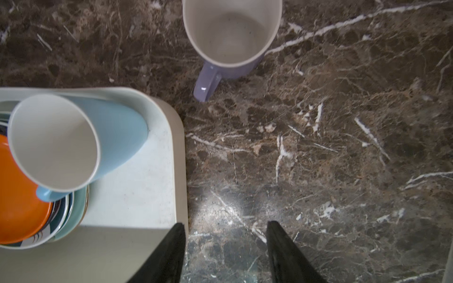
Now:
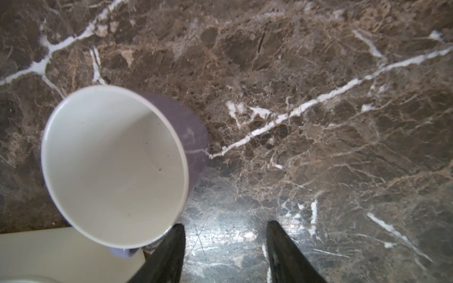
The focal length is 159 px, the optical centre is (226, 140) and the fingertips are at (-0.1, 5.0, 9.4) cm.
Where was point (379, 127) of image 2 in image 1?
[371, 53]
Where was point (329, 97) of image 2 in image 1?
[343, 25]
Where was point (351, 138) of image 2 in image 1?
[352, 58]
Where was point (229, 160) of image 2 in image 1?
[265, 62]
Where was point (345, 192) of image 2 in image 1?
[342, 99]
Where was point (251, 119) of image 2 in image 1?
[287, 32]
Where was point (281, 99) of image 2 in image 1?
[311, 21]
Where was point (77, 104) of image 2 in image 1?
out of view
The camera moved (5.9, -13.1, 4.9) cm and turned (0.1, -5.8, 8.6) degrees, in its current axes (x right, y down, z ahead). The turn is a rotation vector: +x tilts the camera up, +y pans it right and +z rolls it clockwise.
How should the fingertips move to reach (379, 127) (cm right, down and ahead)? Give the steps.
Match in image 1: (371, 53)
Lens distortion: small
With the camera's turn undone = (371, 53) rotated by (-0.1, 5.8, -8.6) degrees = (386, 20)
Disparity in y = 20 - 127 = -107 px
Pixels from centre = 20 - 140 = -120 px
Depth = (focal length * move down - pixels from centre * move ahead) / disparity = (159 * (-13.1) - (-120) * 4.9) / (-107) = (-2082.9 - (-588)) / (-107) = -1494.9 / (-107) = 14.0 cm
Right of the camera = (x - centre x) * depth / focal length = (379 - 226) * 14.0 / 159 = 13.5 cm
Down from the camera = (y - centre y) * depth / focal length = (127 - 140) * 14.0 / 159 = -1.1 cm
From the fingertips = (right, down, depth) - fingertips = (13.5, -1.1, 14.0) - (-0.1, 5.0, 9.4) = (13.6, -6.1, 4.6) cm
Would the fingertips close on that exact spot? no
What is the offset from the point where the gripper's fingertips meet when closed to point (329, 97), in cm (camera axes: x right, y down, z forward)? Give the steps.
Match in image 1: (343, 25)
Lens distortion: small
With the camera's turn undone = (343, 25) rotated by (-0.1, 5.8, -8.6) degrees = (349, -2)
Disparity in y = -2 - 97 = -99 px
Pixels from centre = -2 - 140 = -142 px
Depth = (focal length * move down - pixels from centre * move ahead) / disparity = (159 * (-13.1) - (-142) * 4.9) / (-99) = (-2082.9 - (-695.8)) / (-99) = -1387.1 / (-99) = 14.0 cm
Right of the camera ~ 9.1 cm
Down from the camera ~ -3.6 cm
From the fingertips = (right, down, depth) - fingertips = (9.1, -3.6, 14.0) - (-0.1, 5.0, 9.4) = (9.2, -8.6, 4.6) cm
Would the fingertips close on that exact spot? no
